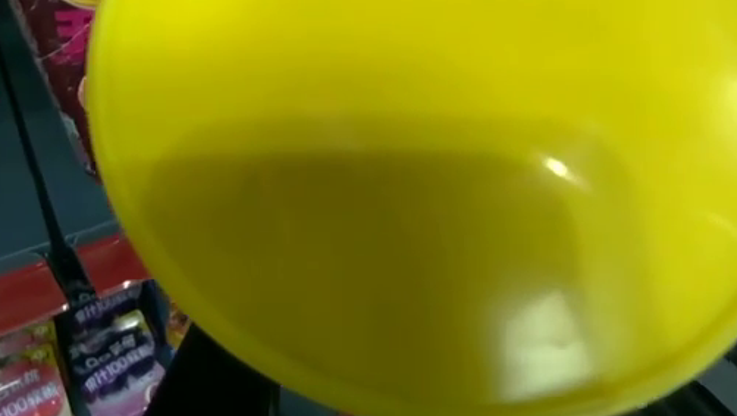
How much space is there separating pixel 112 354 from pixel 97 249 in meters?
0.42

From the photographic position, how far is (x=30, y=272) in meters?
0.28

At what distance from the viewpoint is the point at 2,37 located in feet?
1.36

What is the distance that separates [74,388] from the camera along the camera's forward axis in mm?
603

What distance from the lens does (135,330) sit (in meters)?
0.66

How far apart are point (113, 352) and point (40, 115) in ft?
1.33

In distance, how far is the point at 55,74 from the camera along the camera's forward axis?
25.4 cm

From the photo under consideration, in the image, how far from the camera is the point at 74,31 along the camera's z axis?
0.762ft

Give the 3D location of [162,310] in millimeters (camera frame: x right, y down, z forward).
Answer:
(-302, 151, 669)

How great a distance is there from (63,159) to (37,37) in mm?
121

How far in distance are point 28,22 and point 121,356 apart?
533 mm

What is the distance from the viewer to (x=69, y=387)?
23.74 inches

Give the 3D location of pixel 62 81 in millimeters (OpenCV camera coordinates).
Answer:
(-174, -72, 258)

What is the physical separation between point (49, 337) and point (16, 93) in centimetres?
40.5

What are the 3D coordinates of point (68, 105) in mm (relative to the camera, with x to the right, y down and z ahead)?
(-180, -62, 271)

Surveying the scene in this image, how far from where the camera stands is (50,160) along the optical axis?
1.080 feet

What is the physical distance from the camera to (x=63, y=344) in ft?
2.08
